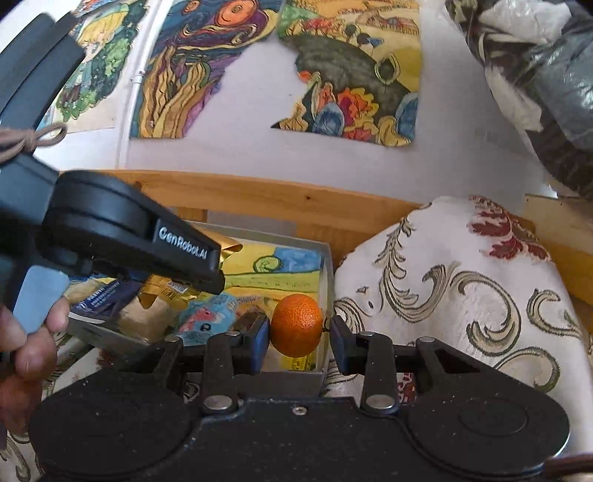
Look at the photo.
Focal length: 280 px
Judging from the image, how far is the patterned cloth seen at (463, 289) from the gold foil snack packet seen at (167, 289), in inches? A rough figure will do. roughly 8 inches
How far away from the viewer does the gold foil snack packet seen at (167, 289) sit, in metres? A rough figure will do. About 0.16 metres from the camera.
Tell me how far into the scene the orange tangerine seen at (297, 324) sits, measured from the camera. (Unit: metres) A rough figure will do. Approximately 0.13 metres.
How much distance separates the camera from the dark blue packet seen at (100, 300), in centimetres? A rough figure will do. Roughly 20 centimetres from the viewpoint.
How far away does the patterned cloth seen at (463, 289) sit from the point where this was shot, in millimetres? 175 millimetres.
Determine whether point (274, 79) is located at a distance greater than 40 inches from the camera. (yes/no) no
